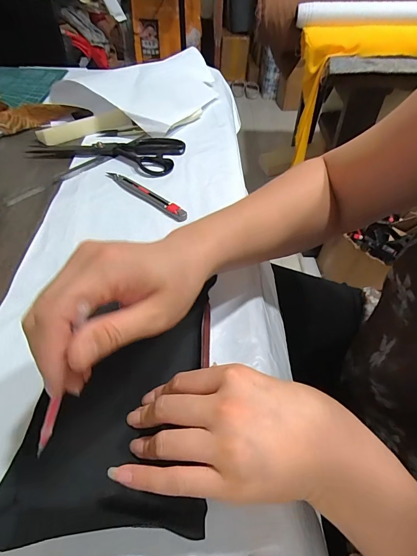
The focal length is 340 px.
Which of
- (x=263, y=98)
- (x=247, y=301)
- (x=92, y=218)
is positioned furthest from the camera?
(x=263, y=98)

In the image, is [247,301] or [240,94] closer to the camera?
[247,301]

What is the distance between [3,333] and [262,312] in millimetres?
256

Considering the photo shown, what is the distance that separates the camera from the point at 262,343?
1.097 feet

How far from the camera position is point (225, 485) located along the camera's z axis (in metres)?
0.189

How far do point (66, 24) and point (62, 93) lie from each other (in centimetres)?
97.1

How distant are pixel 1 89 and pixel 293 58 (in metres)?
0.791

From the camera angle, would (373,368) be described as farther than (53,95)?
No

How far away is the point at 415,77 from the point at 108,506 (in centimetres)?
107.8

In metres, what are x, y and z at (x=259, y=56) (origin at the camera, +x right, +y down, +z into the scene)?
(0.333, -1.433, 2.188)

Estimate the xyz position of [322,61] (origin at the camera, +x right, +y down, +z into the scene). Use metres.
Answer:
(0.283, -0.537, 0.838)

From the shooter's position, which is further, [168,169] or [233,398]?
[168,169]

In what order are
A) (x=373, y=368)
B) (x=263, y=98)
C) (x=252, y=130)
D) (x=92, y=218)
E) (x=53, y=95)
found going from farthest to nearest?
(x=263, y=98) → (x=252, y=130) → (x=53, y=95) → (x=92, y=218) → (x=373, y=368)

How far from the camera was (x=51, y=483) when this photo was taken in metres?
0.230

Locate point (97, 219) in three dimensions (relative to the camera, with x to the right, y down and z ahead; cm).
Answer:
(-14.3, -7.5, 43.6)

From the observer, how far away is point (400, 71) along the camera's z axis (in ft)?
2.623

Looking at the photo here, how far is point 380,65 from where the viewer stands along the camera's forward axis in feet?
2.636

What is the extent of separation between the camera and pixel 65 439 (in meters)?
0.249

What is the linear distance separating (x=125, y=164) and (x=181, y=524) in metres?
0.475

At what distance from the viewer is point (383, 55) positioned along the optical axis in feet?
2.722

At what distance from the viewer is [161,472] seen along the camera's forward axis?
20.0 cm

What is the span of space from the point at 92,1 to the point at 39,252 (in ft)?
5.453

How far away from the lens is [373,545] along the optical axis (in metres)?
0.194
